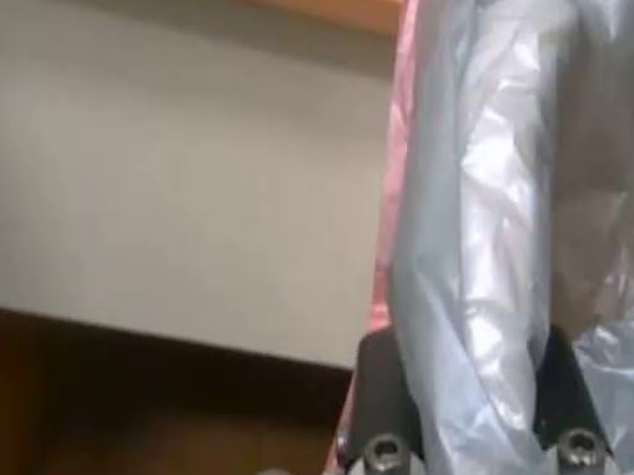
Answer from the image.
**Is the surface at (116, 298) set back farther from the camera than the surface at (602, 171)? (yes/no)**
Yes.

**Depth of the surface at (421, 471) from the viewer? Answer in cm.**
10.2 cm.

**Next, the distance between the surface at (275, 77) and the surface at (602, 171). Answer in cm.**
17.5 cm.

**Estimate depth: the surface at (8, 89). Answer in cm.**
31.1 cm.

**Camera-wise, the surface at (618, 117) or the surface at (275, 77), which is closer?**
The surface at (618, 117).

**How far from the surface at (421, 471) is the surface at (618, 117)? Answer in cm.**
9.5 cm.

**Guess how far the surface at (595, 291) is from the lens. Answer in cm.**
17.2 cm.

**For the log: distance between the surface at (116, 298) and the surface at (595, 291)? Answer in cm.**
26.1 cm.

